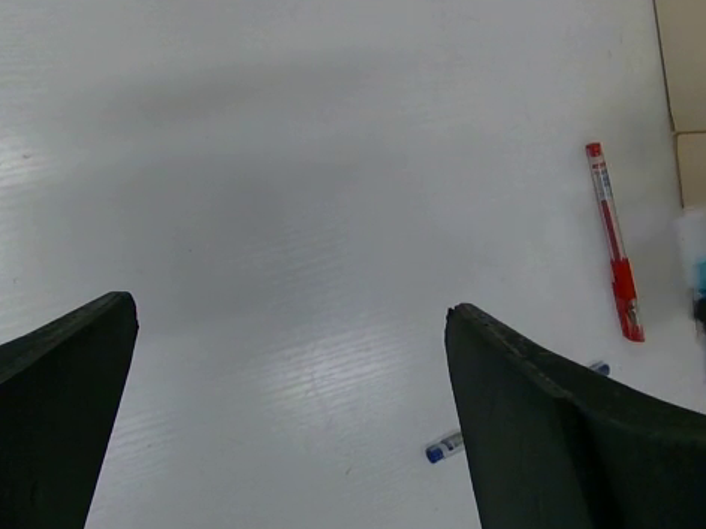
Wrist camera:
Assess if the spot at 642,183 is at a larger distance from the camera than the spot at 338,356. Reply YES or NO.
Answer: YES.
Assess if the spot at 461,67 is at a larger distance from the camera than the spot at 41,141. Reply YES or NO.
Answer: YES.
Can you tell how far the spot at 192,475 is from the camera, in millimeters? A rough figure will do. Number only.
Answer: 302
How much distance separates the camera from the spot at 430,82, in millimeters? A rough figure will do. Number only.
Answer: 331
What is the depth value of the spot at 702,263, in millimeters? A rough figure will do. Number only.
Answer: 311
